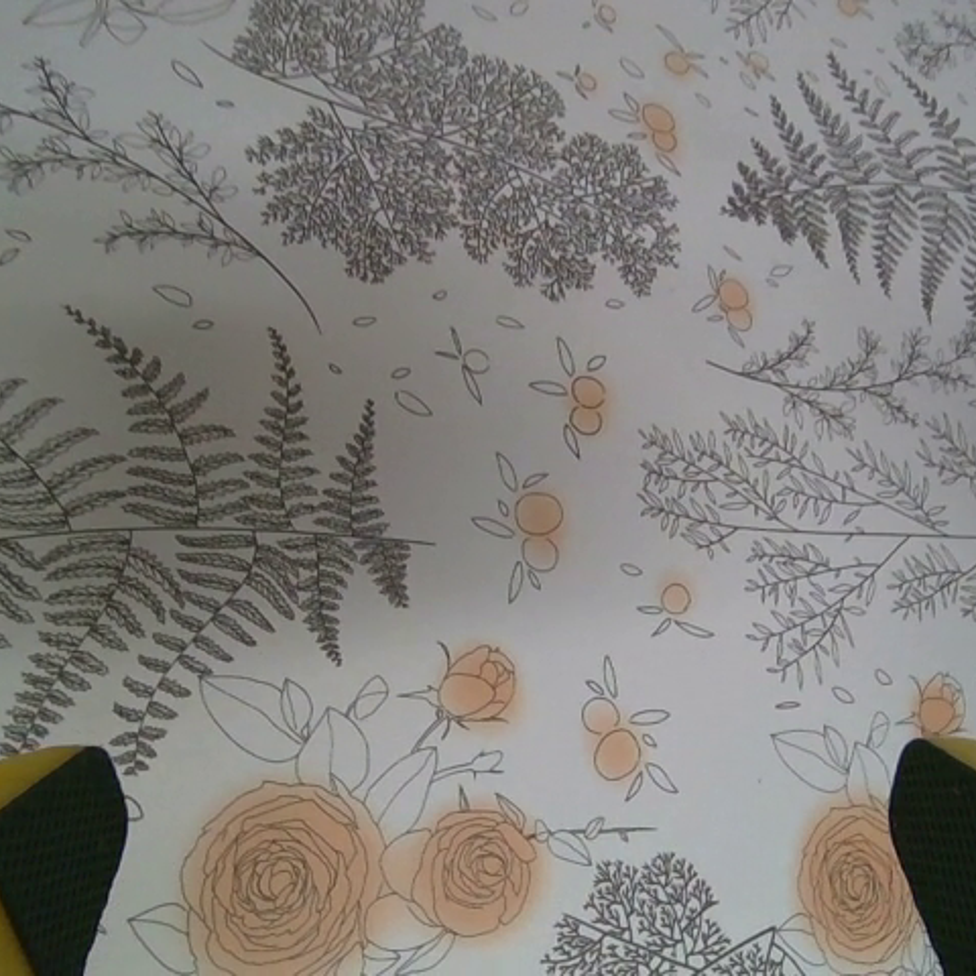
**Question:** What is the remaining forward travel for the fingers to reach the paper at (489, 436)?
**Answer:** The paper at (489, 436): 0.116m.

